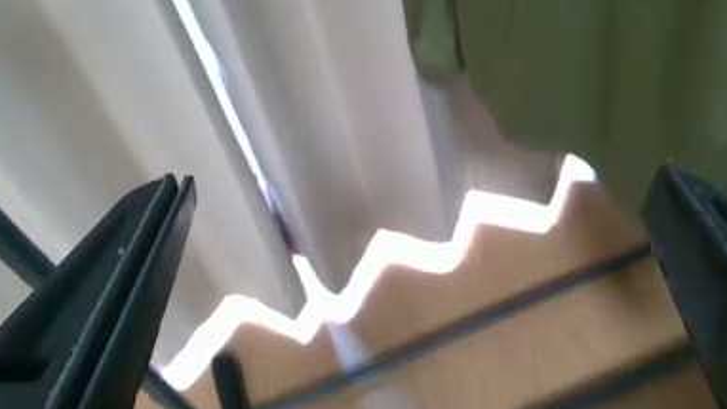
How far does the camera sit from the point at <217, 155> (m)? Close to 0.688 m.
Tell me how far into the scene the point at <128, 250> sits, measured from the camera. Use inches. 5.0 in from the camera.
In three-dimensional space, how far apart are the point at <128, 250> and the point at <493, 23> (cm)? The distance is about 49.2 cm.
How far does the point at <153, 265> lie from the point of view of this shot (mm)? I'd say 133 mm.
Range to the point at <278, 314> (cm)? It's roughly 94.4 cm from the lens.
